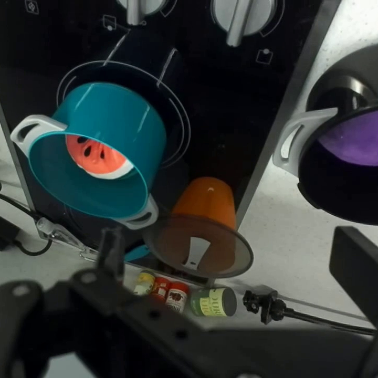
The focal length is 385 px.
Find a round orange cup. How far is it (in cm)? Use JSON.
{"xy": [205, 199], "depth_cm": 39.2}
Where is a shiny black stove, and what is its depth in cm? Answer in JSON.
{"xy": [229, 105], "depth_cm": 34.3}
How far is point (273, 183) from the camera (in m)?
0.405
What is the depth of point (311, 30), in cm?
27.3
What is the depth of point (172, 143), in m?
0.398
